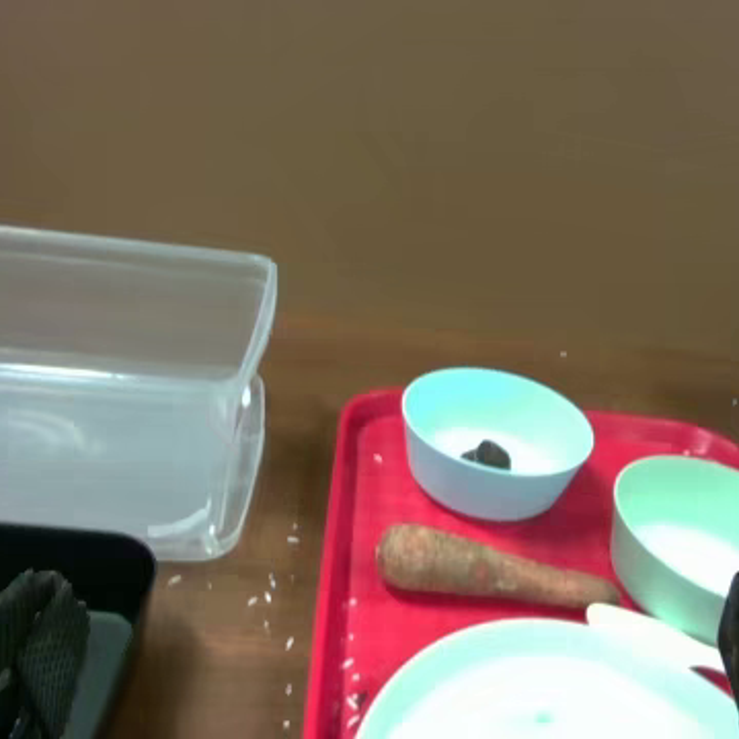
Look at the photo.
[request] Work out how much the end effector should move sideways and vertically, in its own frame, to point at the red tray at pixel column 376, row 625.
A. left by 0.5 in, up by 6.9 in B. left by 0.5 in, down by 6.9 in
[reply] B
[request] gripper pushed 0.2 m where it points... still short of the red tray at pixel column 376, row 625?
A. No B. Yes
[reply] A
